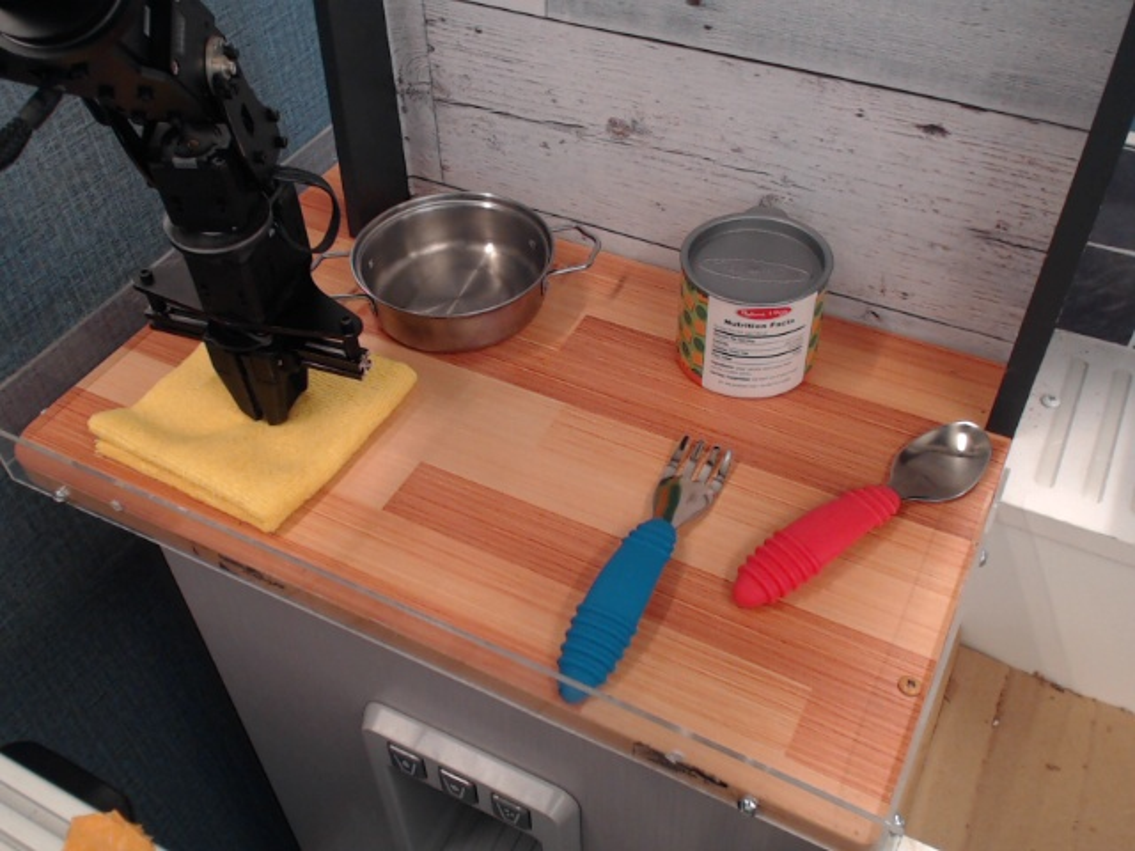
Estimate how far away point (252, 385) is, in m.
0.485
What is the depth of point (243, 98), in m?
0.375
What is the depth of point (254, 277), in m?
0.423
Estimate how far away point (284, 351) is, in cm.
45.1
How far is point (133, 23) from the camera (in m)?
0.314
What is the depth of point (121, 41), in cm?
30.7
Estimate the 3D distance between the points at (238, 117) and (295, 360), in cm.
12.1
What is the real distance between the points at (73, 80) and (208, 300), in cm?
12.4
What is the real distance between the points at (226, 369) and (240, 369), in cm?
0.6
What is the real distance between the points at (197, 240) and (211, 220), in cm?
1.0
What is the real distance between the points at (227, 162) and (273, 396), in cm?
12.2
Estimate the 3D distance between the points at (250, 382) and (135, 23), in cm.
19.5
